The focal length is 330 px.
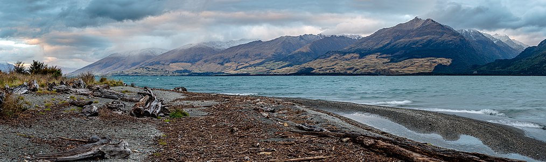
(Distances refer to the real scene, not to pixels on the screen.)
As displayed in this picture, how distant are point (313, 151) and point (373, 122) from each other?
1417 centimetres

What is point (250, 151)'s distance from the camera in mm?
9539

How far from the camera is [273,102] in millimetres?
27844

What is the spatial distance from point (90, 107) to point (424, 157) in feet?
43.1

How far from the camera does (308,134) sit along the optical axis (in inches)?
468

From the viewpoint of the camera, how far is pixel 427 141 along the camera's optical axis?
15961 mm

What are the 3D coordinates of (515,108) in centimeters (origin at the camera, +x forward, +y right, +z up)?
(3322, 2433, -273)

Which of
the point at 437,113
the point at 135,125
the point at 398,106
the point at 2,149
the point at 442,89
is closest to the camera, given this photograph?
the point at 2,149

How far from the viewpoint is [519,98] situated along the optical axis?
46.4m

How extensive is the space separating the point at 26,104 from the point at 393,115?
22863 millimetres

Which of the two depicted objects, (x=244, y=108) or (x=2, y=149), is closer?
(x=2, y=149)

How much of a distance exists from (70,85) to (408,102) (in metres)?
36.4

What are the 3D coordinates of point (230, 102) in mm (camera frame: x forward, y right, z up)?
(25469, -3250, -1635)

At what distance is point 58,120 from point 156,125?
345cm

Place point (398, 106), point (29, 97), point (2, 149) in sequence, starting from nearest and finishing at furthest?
point (2, 149), point (29, 97), point (398, 106)

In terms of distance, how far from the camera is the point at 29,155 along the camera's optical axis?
7785mm

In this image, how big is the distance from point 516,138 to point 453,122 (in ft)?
16.5

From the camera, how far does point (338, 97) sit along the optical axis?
167ft

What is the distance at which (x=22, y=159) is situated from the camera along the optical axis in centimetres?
747

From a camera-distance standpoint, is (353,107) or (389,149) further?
(353,107)

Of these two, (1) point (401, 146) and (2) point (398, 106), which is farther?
(2) point (398, 106)

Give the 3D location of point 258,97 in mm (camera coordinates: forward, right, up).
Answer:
(35188, -1516, -1744)

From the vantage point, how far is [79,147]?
27.3ft
